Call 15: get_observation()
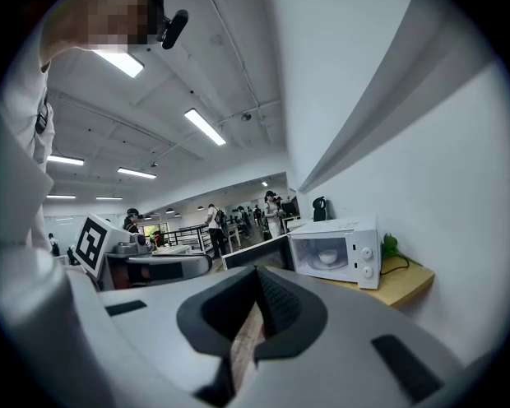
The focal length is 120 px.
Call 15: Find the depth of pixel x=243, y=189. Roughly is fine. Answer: 4.7 m
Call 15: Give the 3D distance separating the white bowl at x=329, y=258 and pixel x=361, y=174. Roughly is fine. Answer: 0.6 m
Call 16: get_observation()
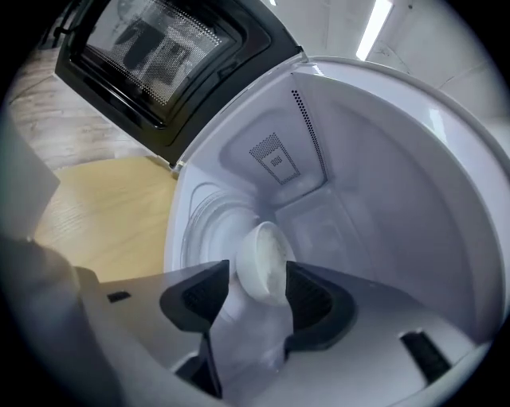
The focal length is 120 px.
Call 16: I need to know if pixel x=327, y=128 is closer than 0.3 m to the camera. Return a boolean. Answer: true
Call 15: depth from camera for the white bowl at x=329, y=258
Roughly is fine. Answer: 0.6 m
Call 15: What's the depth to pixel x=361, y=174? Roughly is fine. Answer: 0.7 m
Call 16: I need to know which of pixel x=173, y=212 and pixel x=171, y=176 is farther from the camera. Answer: pixel x=171, y=176
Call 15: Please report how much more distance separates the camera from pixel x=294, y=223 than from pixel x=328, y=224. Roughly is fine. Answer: 1.8 m
